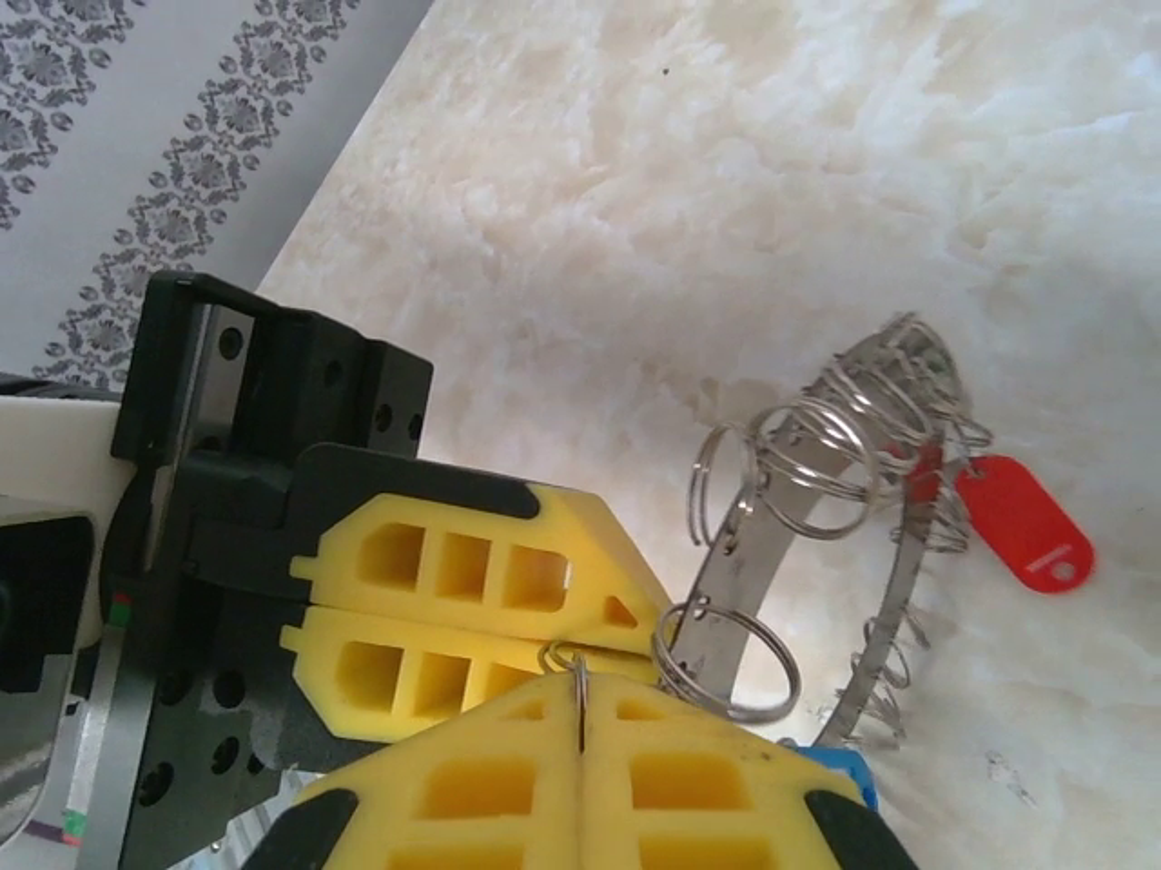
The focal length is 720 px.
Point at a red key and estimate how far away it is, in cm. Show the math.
Location: (1018, 517)
Opposite edges: (994, 551), (1053, 500)
Size in the image = sqrt((1053 - 994)^2 + (551 - 500)^2) = 78 px
True size ≈ 2.4 cm
Distance from the camera = focal length * true size / size in the image = 720 * 2.4 / 78 = 22.2 cm
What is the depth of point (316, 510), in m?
0.117
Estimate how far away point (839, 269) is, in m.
0.298
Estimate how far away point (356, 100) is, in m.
0.701
